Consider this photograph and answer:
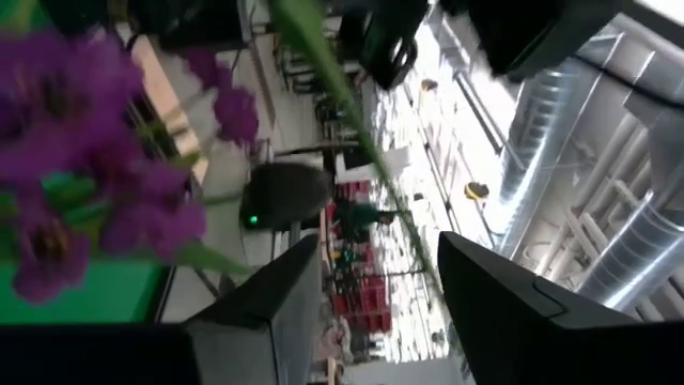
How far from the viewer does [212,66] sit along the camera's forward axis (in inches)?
6.06

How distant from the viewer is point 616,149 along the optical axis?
251.0cm

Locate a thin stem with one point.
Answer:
(356,118)

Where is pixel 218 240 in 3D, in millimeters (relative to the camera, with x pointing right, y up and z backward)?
(-993, -404, -2807)

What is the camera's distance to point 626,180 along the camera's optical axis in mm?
2465

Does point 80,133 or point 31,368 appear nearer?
point 31,368

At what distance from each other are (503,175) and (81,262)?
12.929 feet

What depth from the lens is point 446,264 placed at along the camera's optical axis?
0.312 ft

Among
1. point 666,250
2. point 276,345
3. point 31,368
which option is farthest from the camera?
point 666,250

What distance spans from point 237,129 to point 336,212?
3840 mm

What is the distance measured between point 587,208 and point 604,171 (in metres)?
0.379

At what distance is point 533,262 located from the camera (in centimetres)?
382.4

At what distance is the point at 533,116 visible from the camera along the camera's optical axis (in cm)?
303.9

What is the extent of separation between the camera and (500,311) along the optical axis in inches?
2.75

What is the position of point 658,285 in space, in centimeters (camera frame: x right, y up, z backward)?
(189.2, -56.5, -204.5)

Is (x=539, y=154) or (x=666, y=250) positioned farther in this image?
(x=539, y=154)

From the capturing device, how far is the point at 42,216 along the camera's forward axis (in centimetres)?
9.8

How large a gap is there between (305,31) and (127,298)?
49.8 centimetres
